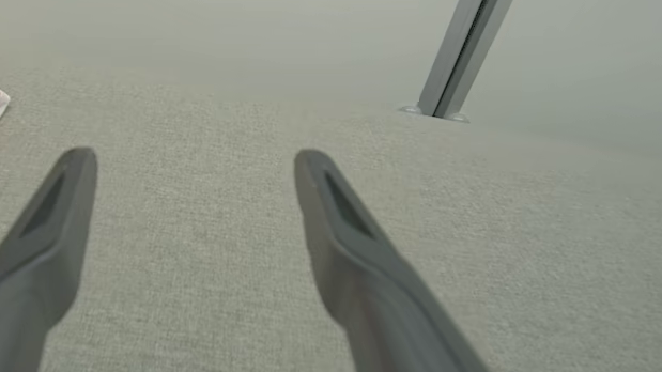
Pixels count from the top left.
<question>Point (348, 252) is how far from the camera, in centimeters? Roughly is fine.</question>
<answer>8 cm</answer>
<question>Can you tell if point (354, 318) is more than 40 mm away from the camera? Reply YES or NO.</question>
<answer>YES</answer>
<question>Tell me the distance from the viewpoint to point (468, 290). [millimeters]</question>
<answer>298 mm</answer>
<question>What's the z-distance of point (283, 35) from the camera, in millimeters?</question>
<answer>717 mm</answer>
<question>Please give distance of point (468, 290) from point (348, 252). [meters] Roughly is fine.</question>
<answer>0.23 m</answer>
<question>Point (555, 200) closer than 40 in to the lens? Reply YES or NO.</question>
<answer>YES</answer>
